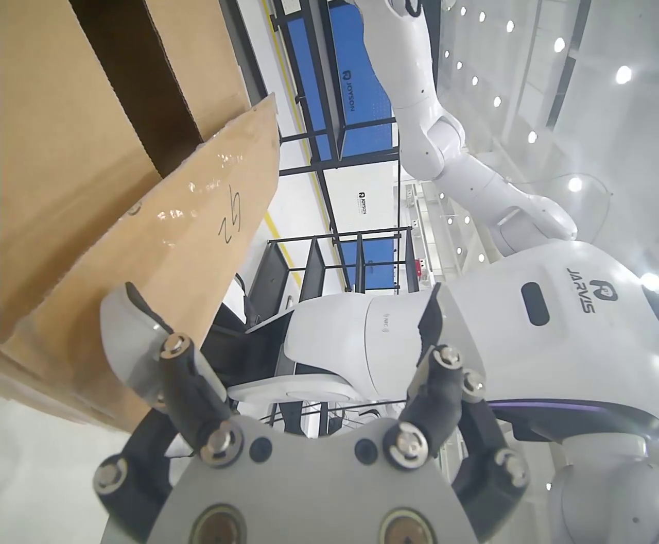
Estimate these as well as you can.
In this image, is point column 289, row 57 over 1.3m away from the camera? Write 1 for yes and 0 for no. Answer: 1
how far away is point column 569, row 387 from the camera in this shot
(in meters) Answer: I'd estimate 0.275m.
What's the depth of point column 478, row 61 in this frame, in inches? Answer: 156.6in, roughly.
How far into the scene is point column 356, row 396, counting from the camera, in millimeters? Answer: Roughly 510mm.
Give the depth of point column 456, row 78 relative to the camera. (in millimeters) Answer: Approximately 4564mm.
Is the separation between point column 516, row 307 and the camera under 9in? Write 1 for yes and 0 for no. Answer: 0
